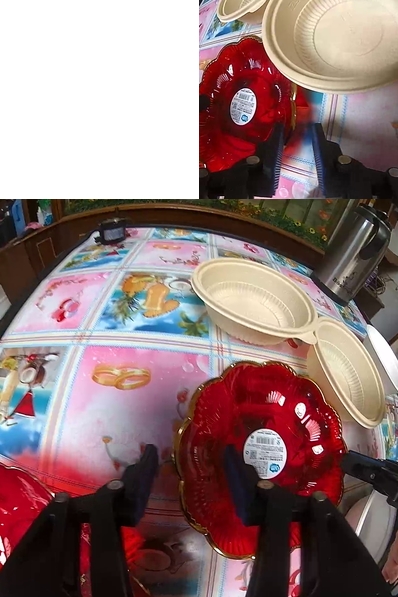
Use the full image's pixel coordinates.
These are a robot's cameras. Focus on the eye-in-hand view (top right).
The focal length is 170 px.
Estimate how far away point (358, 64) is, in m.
0.142
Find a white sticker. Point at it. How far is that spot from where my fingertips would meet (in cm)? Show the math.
Where the fingertips would meet: pixel (298, 130), depth ≈ 12.9 cm
White sticker: pixel (242, 97), depth ≈ 19.4 cm
Ahead = object depth - fingertip depth = 19.4 - 12.9 = 6.5 cm
Right of the fingertips ≈ -6.5 cm
Down from the fingertips ≈ -2.0 cm
Distance = √(ahead² + right² + down²) = √(6.5² + (-6.5)² + (-2.0)²) = 9.4 cm
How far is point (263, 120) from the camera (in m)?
0.171
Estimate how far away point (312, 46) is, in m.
0.167
